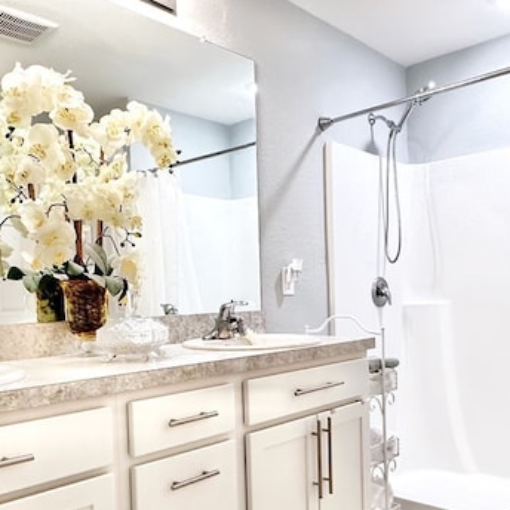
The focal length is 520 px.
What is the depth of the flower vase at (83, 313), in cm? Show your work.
Opposite edges: (83, 278), (83, 339)
True span ~ 16.8 cm
Span in the image = 339 - 278 = 61 px
Distance = focal length * true span / span in the image = 520 * 16.8 / 61 = 143.2 cm
